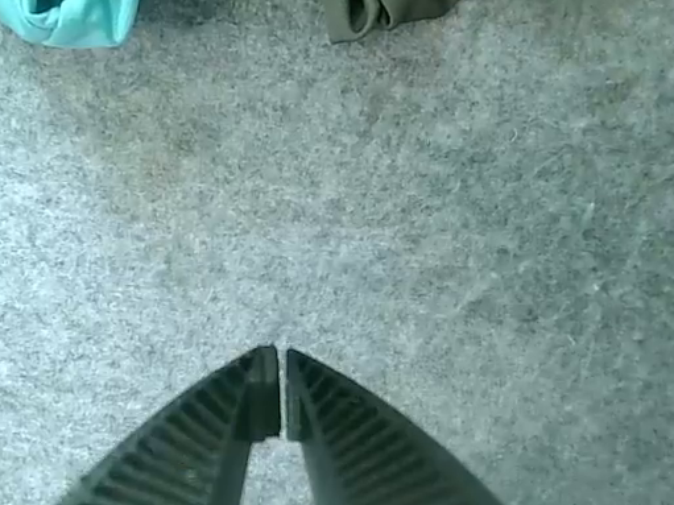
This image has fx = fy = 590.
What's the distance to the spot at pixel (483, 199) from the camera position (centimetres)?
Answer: ~23.2 cm.
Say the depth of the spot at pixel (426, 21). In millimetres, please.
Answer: ~225 mm.
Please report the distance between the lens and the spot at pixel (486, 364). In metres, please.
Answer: ~0.238 m.
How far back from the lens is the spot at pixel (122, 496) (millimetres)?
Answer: ~86 mm.
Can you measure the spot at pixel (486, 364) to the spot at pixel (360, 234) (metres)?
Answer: ~0.072 m.
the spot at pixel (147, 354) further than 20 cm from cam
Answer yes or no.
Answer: Yes.
